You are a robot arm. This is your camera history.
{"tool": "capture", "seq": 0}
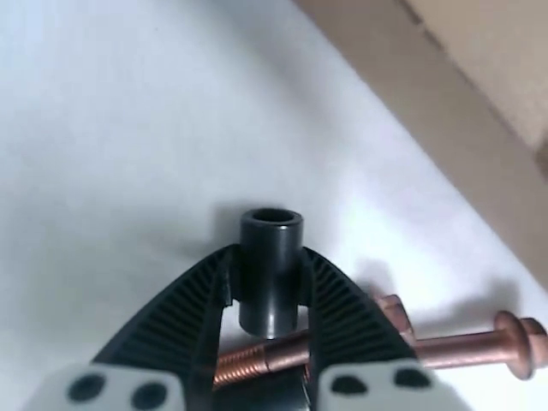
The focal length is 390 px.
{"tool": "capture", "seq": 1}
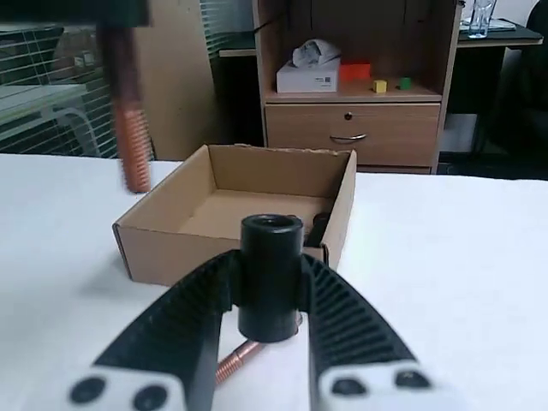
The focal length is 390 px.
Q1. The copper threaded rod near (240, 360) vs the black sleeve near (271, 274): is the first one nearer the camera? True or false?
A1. false

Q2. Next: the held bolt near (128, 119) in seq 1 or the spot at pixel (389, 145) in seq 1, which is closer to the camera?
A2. the held bolt near (128, 119) in seq 1

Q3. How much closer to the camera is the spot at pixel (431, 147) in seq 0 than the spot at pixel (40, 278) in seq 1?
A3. 18.4 cm

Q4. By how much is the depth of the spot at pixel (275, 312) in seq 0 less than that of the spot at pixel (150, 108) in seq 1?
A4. 109.7 cm

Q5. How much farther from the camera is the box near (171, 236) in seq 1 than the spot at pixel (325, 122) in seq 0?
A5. 14.2 cm

